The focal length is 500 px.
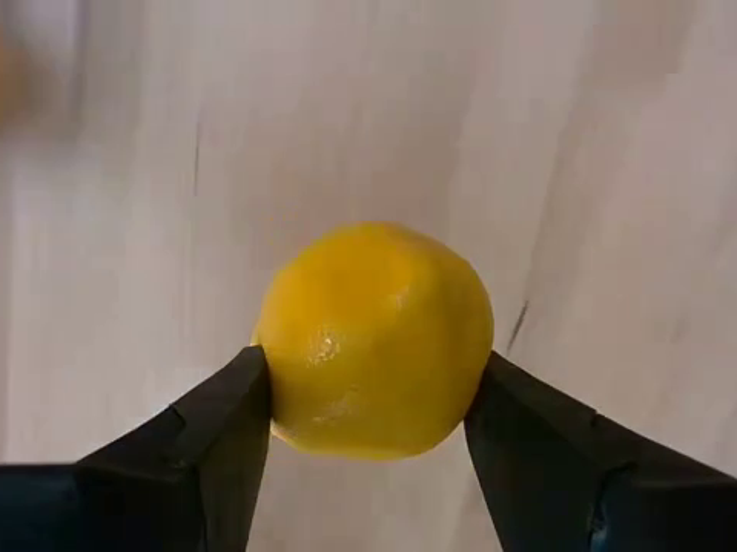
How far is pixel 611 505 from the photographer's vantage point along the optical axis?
0.060 m

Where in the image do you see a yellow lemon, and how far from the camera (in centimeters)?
[372,341], 8.7 centimeters

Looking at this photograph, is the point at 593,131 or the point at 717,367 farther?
the point at 717,367

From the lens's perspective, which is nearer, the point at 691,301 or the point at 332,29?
the point at 332,29

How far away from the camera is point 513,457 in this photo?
8.3 centimetres

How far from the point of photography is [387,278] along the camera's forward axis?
0.091 meters

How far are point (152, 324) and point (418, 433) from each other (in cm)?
16.9

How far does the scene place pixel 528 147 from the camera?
0.229 meters

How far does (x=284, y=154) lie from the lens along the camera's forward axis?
0.211 meters

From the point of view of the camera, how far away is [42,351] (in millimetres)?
215

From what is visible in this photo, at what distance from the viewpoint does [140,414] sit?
0.231 m

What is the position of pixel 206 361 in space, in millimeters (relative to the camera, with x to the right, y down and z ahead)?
(-77, 40, 230)

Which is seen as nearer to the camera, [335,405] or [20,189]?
[335,405]

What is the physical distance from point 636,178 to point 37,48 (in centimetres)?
26.3

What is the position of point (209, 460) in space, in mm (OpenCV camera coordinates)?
(-19, 23, 59)

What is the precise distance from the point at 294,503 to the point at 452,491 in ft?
0.282

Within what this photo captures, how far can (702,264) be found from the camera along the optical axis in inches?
10.28
